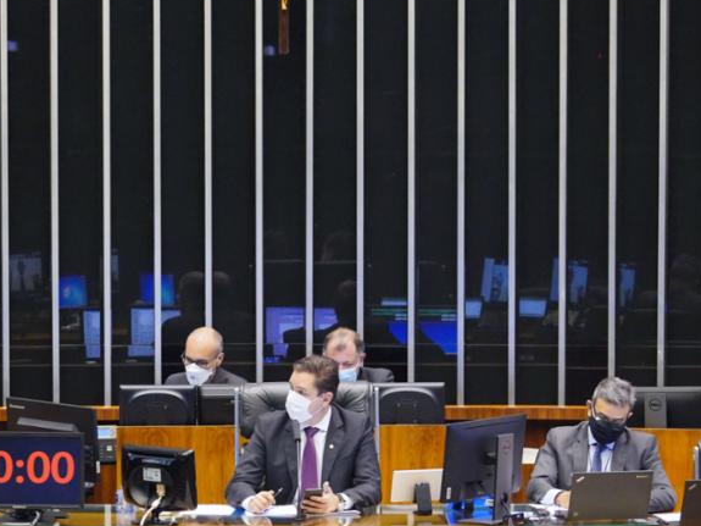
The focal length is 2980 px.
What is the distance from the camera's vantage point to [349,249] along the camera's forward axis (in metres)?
19.4

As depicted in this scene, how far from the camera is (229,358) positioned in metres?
19.3

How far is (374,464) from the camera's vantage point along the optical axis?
37.2ft

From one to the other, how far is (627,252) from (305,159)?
7.10ft

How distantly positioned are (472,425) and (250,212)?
942cm

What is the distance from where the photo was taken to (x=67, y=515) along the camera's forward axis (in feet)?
32.0

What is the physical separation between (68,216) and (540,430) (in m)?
3.49

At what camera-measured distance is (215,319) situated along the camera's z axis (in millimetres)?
19298

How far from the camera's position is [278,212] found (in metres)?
19.4

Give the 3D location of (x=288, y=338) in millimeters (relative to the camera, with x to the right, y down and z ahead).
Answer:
(-405, 493, 19398)

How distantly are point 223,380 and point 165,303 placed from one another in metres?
3.98

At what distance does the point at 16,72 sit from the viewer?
19.1 m

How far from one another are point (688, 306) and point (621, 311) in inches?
16.9

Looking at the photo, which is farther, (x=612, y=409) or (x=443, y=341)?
(x=443, y=341)

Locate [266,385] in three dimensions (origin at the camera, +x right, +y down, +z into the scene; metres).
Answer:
(-0.37, 0.54, 13.11)

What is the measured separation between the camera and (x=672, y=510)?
10.9 metres

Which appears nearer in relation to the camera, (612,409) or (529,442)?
(612,409)

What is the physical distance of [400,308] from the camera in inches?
762

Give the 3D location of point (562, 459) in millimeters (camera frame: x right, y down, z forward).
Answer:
(830, 768, 11658)

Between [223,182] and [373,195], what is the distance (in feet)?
3.22
